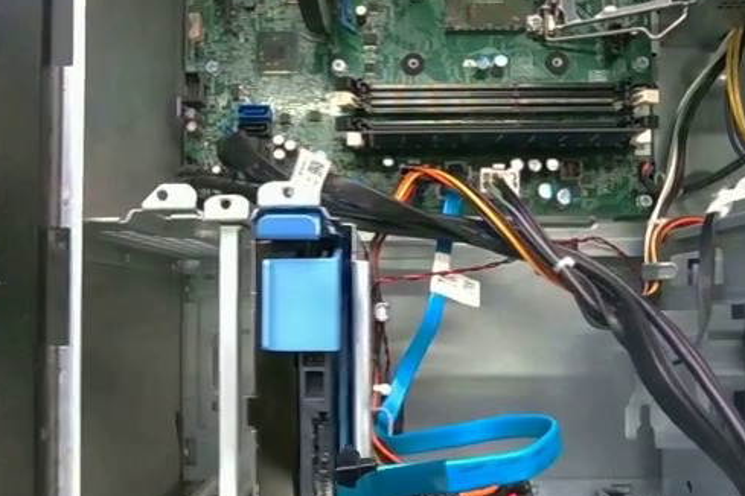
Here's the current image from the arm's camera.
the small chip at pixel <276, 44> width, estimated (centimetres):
2.1
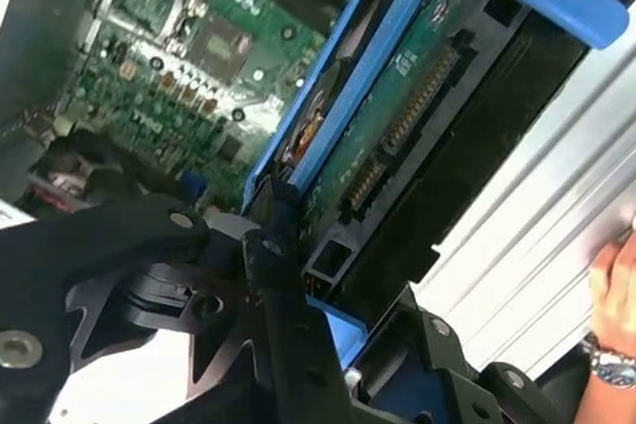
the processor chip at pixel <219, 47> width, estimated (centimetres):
4.1
